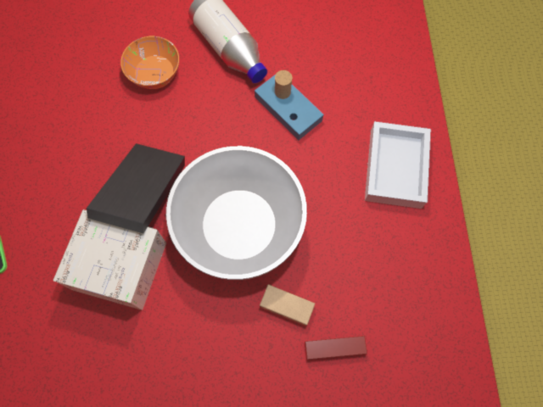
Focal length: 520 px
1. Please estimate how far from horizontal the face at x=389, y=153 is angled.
0°
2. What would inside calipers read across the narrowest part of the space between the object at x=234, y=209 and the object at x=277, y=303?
22 mm
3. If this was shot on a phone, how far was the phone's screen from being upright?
70°
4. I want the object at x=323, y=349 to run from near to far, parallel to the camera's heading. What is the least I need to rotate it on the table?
83°
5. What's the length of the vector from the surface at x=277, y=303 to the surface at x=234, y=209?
151 mm
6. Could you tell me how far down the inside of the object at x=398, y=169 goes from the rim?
20 mm
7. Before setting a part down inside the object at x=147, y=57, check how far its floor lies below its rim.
31 mm
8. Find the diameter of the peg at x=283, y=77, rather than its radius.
25 mm
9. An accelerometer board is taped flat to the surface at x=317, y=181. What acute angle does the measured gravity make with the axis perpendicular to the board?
0°
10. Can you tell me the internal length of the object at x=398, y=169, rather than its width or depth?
101 mm
